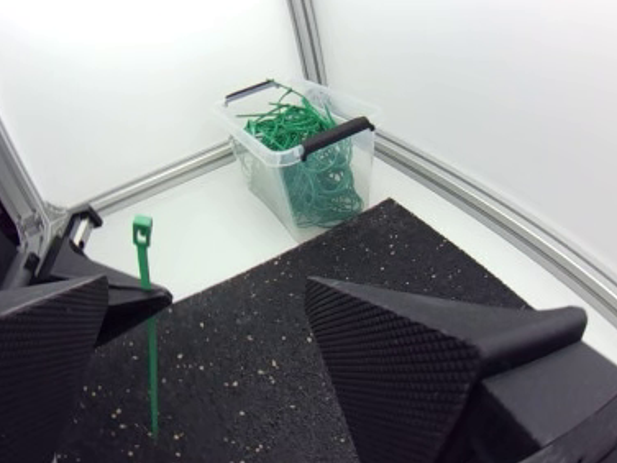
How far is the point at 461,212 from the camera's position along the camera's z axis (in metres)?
0.588

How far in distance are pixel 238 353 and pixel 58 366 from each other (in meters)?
0.385

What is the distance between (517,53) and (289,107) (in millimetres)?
408

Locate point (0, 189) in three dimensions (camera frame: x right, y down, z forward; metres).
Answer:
(-0.618, -0.071, 0.567)

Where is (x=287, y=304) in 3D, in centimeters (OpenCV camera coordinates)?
(-2.4, 9.6, 48.4)

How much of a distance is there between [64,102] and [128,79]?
143 mm

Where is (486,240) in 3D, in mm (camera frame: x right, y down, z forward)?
(278, 21, 531)

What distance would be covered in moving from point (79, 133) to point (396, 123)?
65.4 centimetres

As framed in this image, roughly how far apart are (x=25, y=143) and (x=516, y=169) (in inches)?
35.61

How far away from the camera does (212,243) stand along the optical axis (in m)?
0.612

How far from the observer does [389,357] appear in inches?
2.82

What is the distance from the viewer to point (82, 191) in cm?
70.8

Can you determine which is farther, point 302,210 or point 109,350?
point 302,210

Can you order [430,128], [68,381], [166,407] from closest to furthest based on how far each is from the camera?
[68,381] < [166,407] < [430,128]

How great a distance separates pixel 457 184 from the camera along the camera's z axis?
0.589m

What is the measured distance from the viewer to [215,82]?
75.0 centimetres

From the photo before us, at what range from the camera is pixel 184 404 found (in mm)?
379

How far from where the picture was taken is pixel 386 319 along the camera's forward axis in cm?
7.2

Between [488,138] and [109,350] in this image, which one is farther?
[488,138]

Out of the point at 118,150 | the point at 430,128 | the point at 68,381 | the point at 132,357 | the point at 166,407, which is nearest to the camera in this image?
the point at 68,381

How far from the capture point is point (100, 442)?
0.335 m

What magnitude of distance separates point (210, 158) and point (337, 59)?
365 millimetres

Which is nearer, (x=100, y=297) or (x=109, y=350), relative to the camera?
(x=100, y=297)
